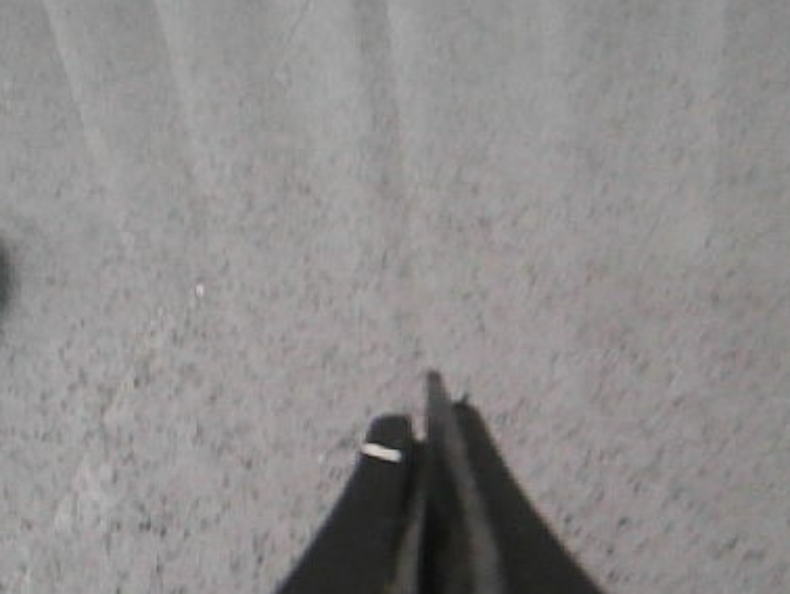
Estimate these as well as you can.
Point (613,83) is 0.0 cm above the tabletop.
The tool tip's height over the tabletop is 14.1 cm.
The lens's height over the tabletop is 22.8 cm.
